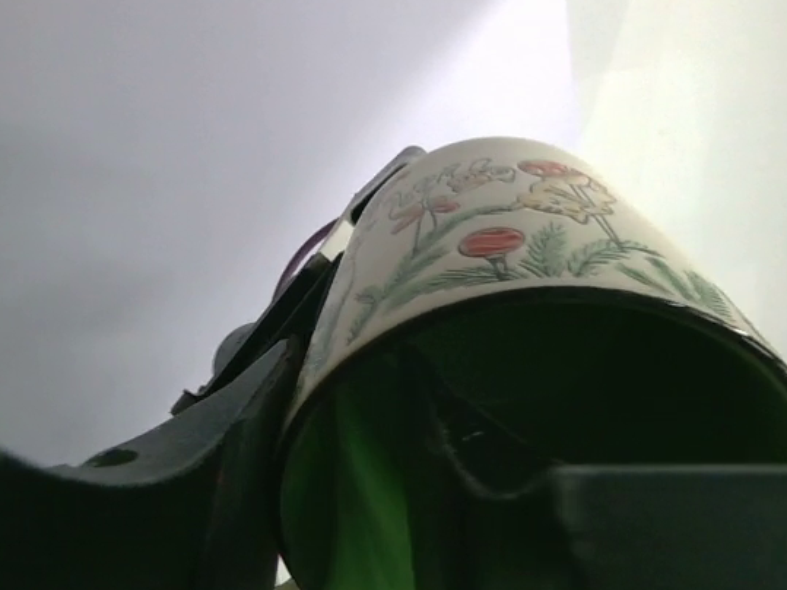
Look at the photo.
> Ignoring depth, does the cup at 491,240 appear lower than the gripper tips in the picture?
No.
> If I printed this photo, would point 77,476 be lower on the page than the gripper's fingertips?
Yes.
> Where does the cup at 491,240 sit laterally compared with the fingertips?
1.1in to the right.
